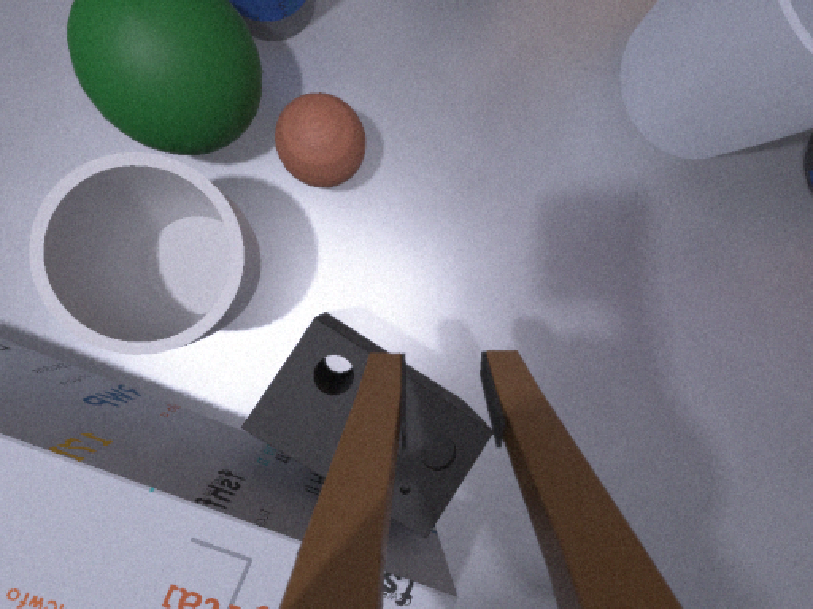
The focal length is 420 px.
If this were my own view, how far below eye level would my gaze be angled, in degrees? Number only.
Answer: 84
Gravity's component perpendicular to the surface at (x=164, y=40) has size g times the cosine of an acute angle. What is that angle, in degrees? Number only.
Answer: 23
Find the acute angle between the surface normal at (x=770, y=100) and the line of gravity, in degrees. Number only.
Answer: 88
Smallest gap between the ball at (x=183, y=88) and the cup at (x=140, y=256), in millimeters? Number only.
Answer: 10
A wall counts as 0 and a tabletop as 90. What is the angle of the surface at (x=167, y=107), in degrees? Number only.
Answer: 40
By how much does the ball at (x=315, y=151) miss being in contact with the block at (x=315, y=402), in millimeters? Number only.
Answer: 57
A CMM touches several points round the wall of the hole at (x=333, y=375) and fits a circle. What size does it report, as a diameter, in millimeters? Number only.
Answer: 15
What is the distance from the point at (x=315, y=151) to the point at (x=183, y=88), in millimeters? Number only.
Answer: 49
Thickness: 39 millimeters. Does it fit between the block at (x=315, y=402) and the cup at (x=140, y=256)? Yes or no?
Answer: no
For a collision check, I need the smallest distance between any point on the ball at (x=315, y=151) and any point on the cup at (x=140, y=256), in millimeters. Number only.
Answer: 27
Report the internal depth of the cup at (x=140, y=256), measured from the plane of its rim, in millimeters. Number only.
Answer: 53
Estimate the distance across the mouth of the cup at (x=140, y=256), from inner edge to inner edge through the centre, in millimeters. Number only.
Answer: 60
